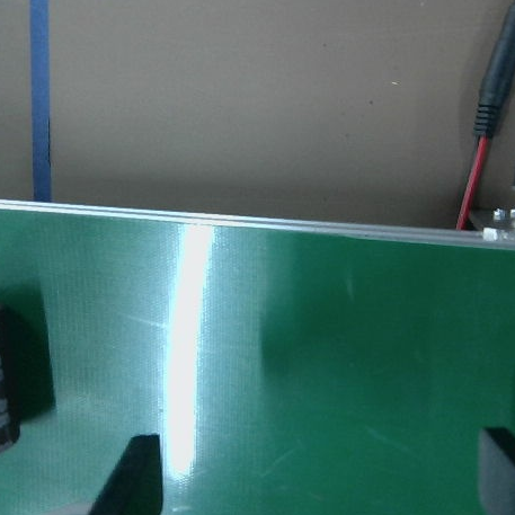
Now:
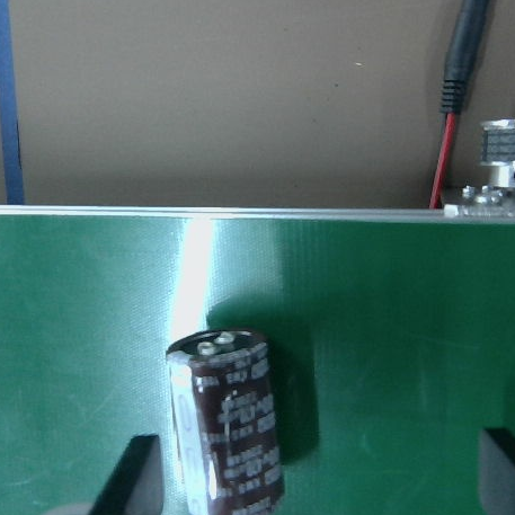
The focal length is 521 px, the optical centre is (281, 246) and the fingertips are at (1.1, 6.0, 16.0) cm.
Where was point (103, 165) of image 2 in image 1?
[132, 166]
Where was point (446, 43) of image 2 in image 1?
[483, 69]
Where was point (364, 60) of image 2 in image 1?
[400, 79]
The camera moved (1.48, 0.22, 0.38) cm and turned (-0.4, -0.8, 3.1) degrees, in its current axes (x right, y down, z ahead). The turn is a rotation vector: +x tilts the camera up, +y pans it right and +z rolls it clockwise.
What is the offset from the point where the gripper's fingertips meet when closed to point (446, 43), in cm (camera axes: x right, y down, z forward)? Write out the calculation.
Same point in image 1: (483, 69)
Lens distortion: small
Corrected for the turn = (483, 69) rotated by (0.4, 0.8, -3.1) degrees = (482, 53)
Disparity in x = 482 − 446 = 36 px
Pixels from centre = 482 − 281 = 201 px
Depth = (focal length × move right − pixels from centre × move ahead) ÷ disparity = (521 × 1.48 − 201 × 0.38) ÷ 36 = (771.08 − 76.38) ÷ 36 = 694.7 ÷ 36 = 19.3 cm
Right of the camera = (x − centre x) × depth ÷ focal length = (446 − 281) × 19.3 ÷ 521 = 6.1 cm
Down from the camera = (y − centre y) × depth ÷ focal length = (43 − 246) × 19.3 ÷ 521 = -7.5 cm
From the fingertips = (right, down, depth) − fingertips = (6.1, -7.5, 19.3) − (1.1, 6.0, 16.0) = (5.0, -13.5, 3.3) cm
Would closing now pinch that exact spot? no
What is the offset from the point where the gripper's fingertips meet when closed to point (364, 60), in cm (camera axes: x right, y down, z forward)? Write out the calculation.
Same point in image 1: (400, 79)
Lens distortion: small
Corrected for the turn = (400, 79) rotated by (0.4, 0.8, -3.1) degrees = (399, 68)
Disparity in x = 399 − 364 = 35 px
Pixels from centre = 399 − 281 = 118 px
Depth = (focal length × move right − pixels from centre × move ahead) ÷ disparity = (521 × 1.48 − 118 × 0.38) ÷ 35 = (771.08 − 44.84) ÷ 35 = 726.24 ÷ 35 = 20.7 cm
Right of the camera = (x − centre x) × depth ÷ focal length = (364 − 281) × 20.7 ÷ 521 = 3.3 cm
Down from the camera = (y − centre y) × depth ÷ focal length = (60 − 246) × 20.7 ÷ 521 = -7.4 cm
From the fingertips = (right, down, depth) − fingertips = (3.3, -7.4, 20.7) − (1.1, 6.0, 16.0) = (2.2, -13.4, 4.7) cm
Would closing now pinch that exact spot? no
